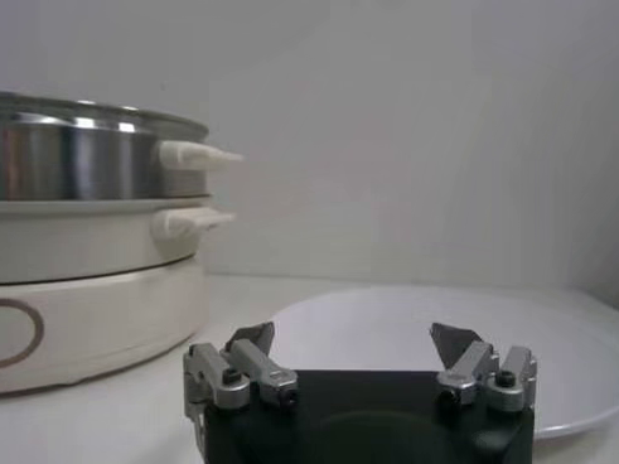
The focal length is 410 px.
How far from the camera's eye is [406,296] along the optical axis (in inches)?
19.70

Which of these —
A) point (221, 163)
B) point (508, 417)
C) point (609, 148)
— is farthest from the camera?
point (609, 148)

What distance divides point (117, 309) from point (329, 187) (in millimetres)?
419

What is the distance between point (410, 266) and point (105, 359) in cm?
48.1

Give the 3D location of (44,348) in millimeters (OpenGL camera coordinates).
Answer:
(-196, -87, -316)

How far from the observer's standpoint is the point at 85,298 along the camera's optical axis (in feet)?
1.070

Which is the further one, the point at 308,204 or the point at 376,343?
the point at 308,204

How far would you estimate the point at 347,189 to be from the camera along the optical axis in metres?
0.686

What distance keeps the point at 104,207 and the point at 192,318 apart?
15.0 cm

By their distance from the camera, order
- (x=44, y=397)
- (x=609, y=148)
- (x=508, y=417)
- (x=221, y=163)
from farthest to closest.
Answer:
(x=609, y=148)
(x=221, y=163)
(x=44, y=397)
(x=508, y=417)

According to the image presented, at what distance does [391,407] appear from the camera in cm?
13.8

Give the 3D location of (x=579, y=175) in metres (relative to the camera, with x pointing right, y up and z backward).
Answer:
(0.420, 0.087, -0.614)

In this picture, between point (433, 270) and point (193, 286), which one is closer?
point (193, 286)

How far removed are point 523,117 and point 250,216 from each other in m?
0.470

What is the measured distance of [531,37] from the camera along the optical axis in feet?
1.963

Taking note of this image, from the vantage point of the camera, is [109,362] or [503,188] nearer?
[109,362]

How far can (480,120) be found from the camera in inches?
24.81

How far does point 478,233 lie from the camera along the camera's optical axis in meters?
0.656

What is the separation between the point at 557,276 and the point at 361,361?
0.450 m

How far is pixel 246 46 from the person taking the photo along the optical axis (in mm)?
687

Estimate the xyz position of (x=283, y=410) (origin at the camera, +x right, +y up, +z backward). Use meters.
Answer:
(-0.009, -0.060, -0.139)

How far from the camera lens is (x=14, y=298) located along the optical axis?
0.999 ft

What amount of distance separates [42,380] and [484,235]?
0.599 meters
